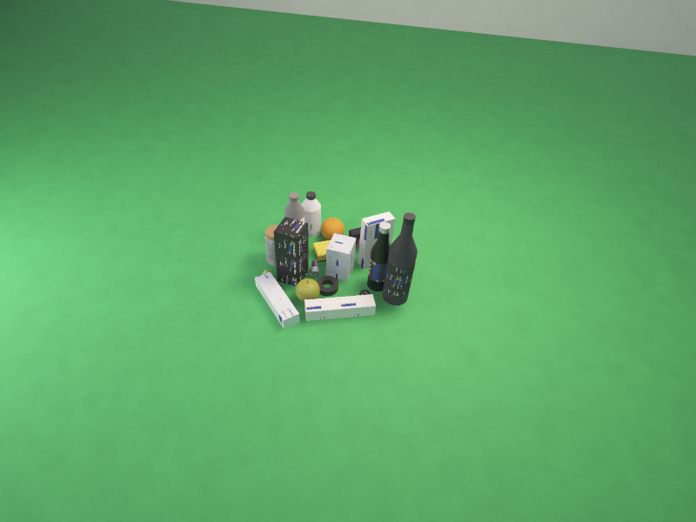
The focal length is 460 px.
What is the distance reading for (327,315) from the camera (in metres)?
1.276

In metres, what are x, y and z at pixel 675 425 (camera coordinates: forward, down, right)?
(1.108, 0.398, 0.791)

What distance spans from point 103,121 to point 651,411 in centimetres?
225.6

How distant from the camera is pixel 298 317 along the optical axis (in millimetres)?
1261

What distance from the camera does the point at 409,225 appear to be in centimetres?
116.1

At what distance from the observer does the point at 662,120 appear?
2.323m

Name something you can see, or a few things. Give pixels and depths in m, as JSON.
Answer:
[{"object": "bottle", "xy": [312, 214], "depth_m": 1.470}, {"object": "box", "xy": [339, 307], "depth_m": 1.269}]

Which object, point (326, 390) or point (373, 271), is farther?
point (373, 271)

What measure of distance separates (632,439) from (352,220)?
1012 mm

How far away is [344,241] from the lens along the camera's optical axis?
1.356 meters

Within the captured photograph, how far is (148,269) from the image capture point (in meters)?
1.391

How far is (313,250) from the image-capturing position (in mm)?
1483

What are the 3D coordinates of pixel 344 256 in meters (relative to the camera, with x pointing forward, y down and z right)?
(1.328, -0.014, -0.009)

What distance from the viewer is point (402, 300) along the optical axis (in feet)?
4.359

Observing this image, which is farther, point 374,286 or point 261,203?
point 261,203

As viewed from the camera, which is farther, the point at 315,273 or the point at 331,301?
the point at 315,273

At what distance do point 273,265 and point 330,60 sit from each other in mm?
1723

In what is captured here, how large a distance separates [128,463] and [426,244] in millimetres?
1046
